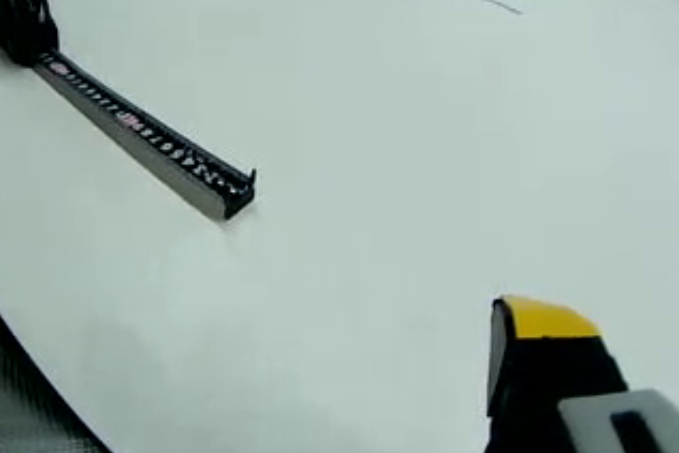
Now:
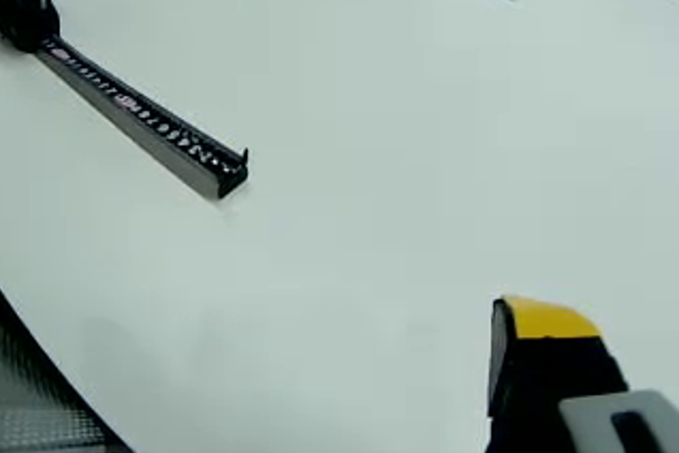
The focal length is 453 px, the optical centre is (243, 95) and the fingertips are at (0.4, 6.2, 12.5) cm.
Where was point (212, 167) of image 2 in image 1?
[218, 188]
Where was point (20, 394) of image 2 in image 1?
[22, 422]
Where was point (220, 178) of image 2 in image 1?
[226, 199]
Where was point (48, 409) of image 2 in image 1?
[50, 437]
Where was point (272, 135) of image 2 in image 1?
[277, 153]
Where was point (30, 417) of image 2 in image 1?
[33, 447]
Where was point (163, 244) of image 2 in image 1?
[167, 267]
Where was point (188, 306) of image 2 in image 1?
[191, 322]
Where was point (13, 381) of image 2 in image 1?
[16, 409]
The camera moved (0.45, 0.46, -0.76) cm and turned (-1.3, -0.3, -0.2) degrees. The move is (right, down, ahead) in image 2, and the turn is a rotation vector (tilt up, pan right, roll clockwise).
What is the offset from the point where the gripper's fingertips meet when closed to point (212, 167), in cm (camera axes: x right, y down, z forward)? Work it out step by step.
In image 1: (218, 188)
Lens distortion: small
Corrected for the turn = (218, 188) rotated by (1.3, 0.3, 0.2) degrees = (220, 177)
Parallax in y = 177 - 167 = 10 px
Pixels from centre = 177 - 95 = 82 px
Depth = (focal length * move down - pixels from centre * move ahead) / parallax = (453 * 0.46 - 82 * (-0.76)) / 10 = (208.38 - (-62.32)) / 10 = 270.7 / 10 = 27.1 cm
Right of the camera = (x - centre x) * depth / focal length = (212 - 243) * 27.1 / 453 = -1.9 cm
Down from the camera = (y - centre y) * depth / focal length = (167 - 95) * 27.1 / 453 = 4.3 cm
From the fingertips = (right, down, depth) - fingertips = (-1.9, 4.3, 27.1) - (0.4, 6.2, 12.5) = (-2.3, -1.9, 14.6) cm
Would closing now pinch that exact spot? no
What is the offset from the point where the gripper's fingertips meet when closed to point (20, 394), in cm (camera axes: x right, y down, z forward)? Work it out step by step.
In image 1: (22, 422)
Lens distortion: too large to triangulate
Depth: about 14.7 cm
Right of the camera: about -9.7 cm
Down from the camera: about 13.0 cm
From the fingertips = (right, down, depth) - fingertips = (-9.7, 13.0, 14.7) - (0.4, 6.2, 12.5) = (-10.1, 6.8, 2.2) cm
Would closing now pinch that exact spot? no
